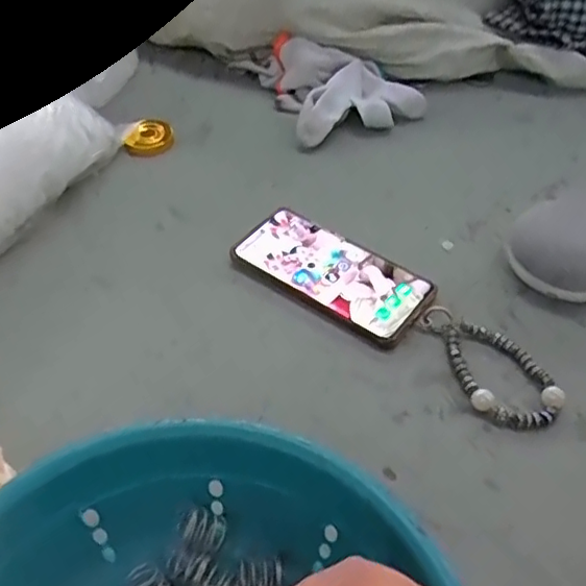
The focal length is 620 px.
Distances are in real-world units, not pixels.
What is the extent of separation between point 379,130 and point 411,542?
490 mm

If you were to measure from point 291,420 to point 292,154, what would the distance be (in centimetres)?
31.4

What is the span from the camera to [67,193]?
24.05 inches

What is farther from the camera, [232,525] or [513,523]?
[513,523]

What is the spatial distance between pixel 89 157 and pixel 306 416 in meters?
0.349

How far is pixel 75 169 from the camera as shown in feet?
1.972

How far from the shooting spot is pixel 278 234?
1.826 ft

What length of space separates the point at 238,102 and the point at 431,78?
0.831ft

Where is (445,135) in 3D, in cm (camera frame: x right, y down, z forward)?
(16.6, -17.1, 67.5)

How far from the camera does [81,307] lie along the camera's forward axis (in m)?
0.517

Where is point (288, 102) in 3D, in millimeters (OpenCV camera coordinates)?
(-5, -219, 716)

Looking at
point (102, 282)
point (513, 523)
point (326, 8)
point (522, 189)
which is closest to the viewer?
point (513, 523)

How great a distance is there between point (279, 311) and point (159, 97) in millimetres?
369

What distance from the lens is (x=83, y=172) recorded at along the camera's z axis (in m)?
0.626

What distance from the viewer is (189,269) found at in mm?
542

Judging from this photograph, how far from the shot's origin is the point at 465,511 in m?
0.401

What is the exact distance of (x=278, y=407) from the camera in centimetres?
45.5

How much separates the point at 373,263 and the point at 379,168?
15.8 centimetres

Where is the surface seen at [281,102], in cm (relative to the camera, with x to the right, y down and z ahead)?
(-1.4, -21.9, 71.8)

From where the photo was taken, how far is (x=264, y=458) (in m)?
0.338

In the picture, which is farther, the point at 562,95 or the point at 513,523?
the point at 562,95

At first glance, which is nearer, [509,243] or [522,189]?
[509,243]

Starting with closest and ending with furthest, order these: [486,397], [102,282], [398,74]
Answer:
[486,397]
[102,282]
[398,74]
